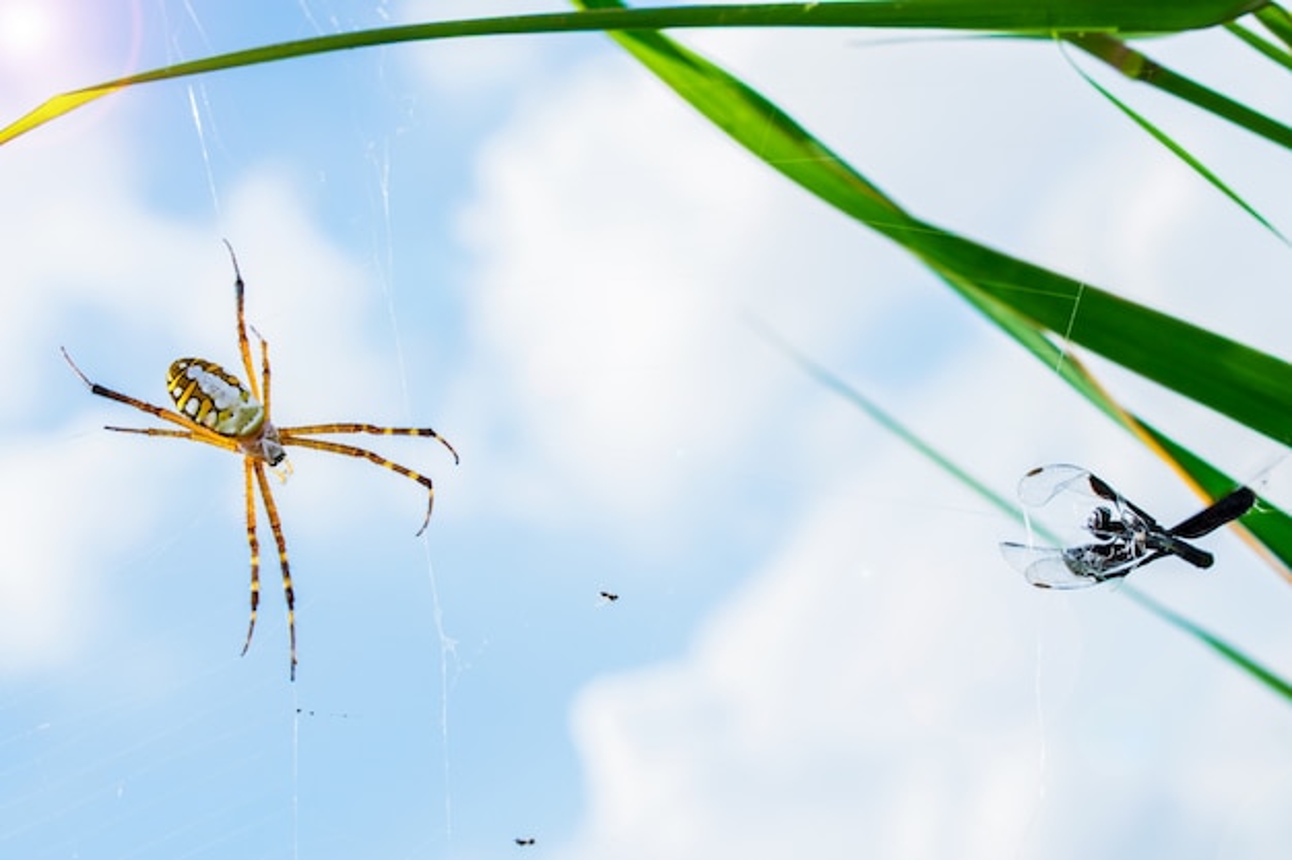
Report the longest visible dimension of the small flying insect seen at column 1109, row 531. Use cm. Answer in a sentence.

I'd say 3.5 cm.

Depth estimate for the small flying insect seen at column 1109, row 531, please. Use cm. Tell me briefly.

23.6 cm or so.

